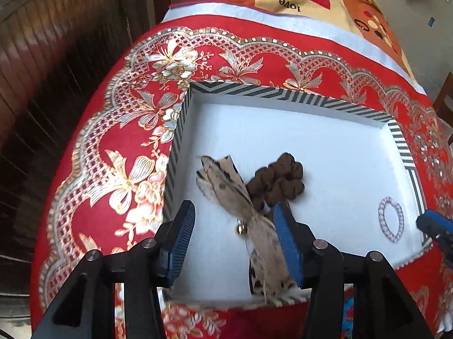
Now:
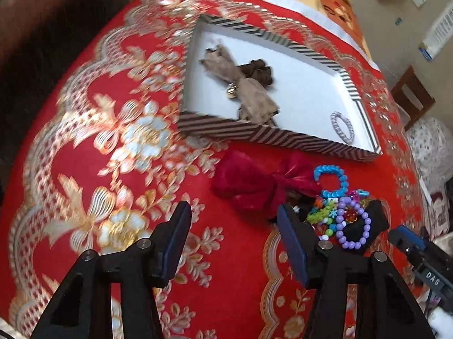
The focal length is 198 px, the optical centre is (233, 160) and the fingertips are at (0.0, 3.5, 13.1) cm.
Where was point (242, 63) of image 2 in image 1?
[256, 168]
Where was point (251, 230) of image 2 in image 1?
out of view
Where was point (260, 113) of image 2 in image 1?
[278, 274]
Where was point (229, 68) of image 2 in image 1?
[234, 199]
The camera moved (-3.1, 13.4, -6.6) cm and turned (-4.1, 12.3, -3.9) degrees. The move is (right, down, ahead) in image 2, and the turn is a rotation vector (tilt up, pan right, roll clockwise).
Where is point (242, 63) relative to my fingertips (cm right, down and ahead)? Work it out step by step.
In image 1: (256, 168)
Lens distortion: too large to triangulate
Estimated depth ≈ 28.5 cm
Right of the camera ≈ 1.4 cm
Down from the camera ≈ -15.2 cm
From the fingertips = (right, down, depth) - fingertips = (1.4, -15.2, 28.5) - (0.0, 3.5, 13.1) = (1.4, -18.7, 15.4) cm
Between the fingers? no
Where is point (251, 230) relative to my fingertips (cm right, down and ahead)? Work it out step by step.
In image 1: out of view, so can't triangulate
Estimated depth ≈ 18.7 cm
Right of the camera ≈ 1.8 cm
Down from the camera ≈ 6.9 cm
From the fingertips = (right, down, depth) - fingertips = (1.8, 6.9, 18.7) - (0.0, 3.5, 13.1) = (1.8, 3.4, 5.6) cm
Between the fingers? no
